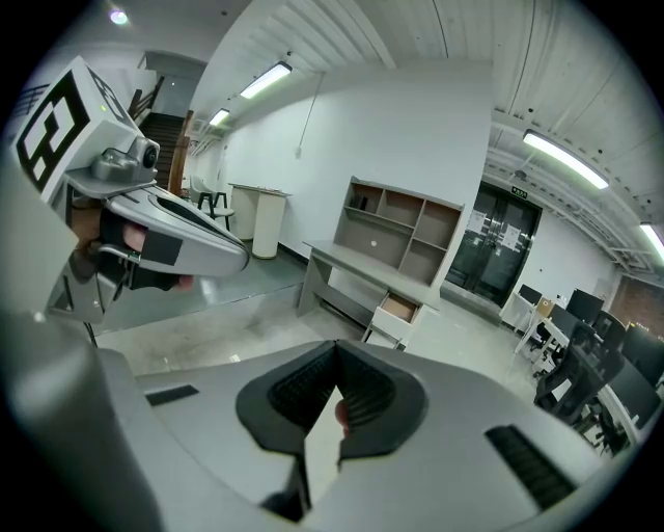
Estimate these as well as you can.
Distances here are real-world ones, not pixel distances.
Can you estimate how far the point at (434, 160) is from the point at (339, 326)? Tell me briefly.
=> Straight line: 160 cm.
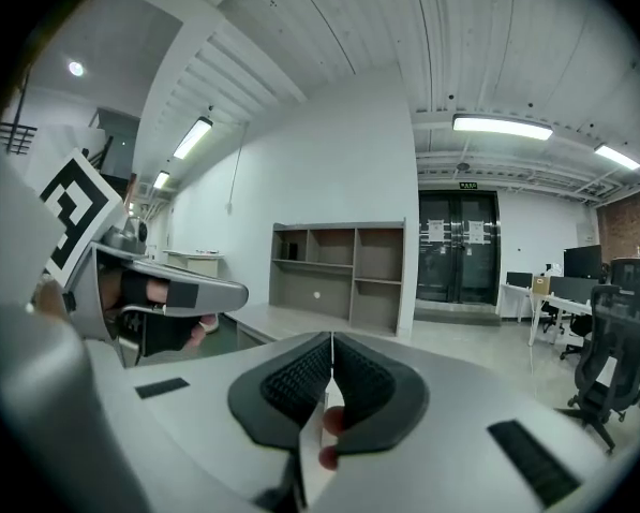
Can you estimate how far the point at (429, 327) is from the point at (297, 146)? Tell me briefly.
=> Straight line: 307 cm.
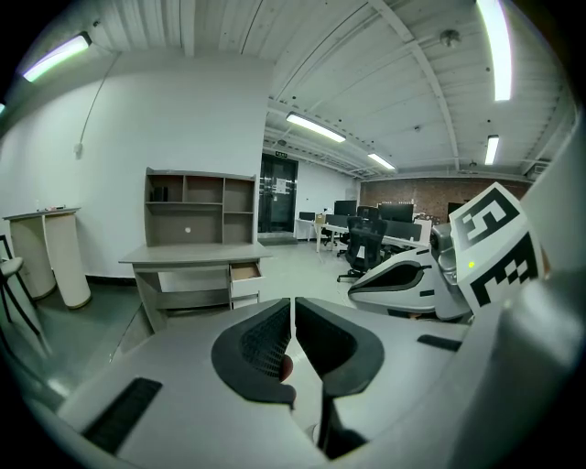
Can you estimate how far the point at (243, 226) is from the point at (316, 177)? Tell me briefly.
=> Straight line: 402 cm.
